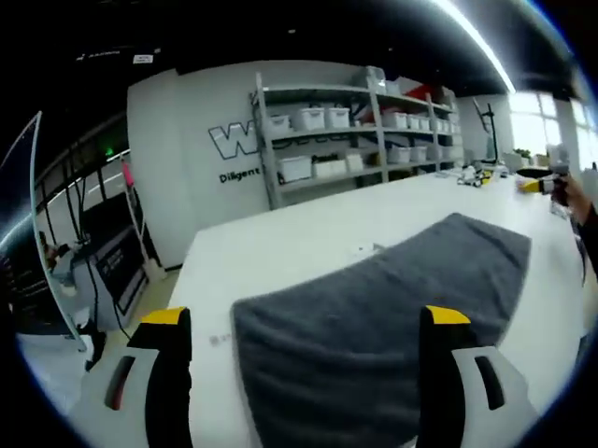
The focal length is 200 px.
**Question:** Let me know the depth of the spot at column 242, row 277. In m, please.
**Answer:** 0.44 meters

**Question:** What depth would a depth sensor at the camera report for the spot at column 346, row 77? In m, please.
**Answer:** 2.60 meters

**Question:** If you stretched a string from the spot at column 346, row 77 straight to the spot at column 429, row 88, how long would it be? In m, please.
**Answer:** 2.67 meters

